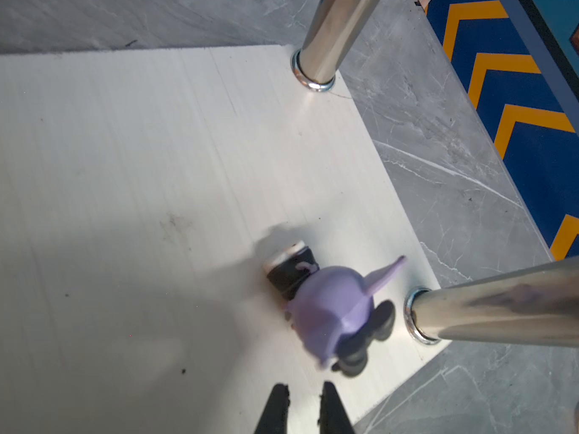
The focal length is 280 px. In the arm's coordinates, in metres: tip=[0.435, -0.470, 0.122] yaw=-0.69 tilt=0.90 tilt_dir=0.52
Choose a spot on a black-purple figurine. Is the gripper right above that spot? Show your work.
Black-purple figurine: pixel (331, 313)
Where the gripper would land: (274, 385)
Offset right in the picture: about 0.009 m
Offset up in the picture: about 0.025 m
Picture right, in the arm's axes = (cos(yaw), sin(yaw)) = (cos(-0.69), sin(-0.69)) = (0.771, -0.637)
Picture up, in the arm's axes = (-sin(yaw), cos(yaw)) = (0.637, 0.771)
Move = offset right * picture right + offset up * picture up = 0.009 * (0.771, -0.637) + 0.025 * (0.637, 0.771) = (0.023, 0.014) m
Goal = tip + move = (0.435, -0.470) + (0.023, 0.014) = (0.458, -0.456) m
Distance to move = sqrt(0.023^2 + 0.014^2) = 0.027 m
Lined up (within 0.02 m)? 0.027 >= 0.02, so no
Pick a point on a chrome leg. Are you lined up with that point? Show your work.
Chrome leg: pixel (568, 307)
Where the gripper would land: (274, 385)
Offset right in the picture: about 0.078 m
Offset up in the picture: about 0.026 m
Picture right, in the arm's axes = (cos(yaw), sin(yaw)) = (cos(-0.69), sin(-0.69)) = (0.771, -0.637)
Picture up, in the arm's axes = (-sin(yaw), cos(yaw)) = (0.637, 0.771)
Move = offset right * picture right + offset up * picture up = 0.078 * (0.771, -0.637) + 0.026 * (0.637, 0.771) = (0.077, -0.030) m
Goal = tip + move = (0.435, -0.470) + (0.077, -0.030) = (0.512, -0.500) m
Distance to move = sqrt(0.077^2 + (-0.030)^2) = 0.083 m
Lined up (within 0.02 m)? 0.083 >= 0.02, so no
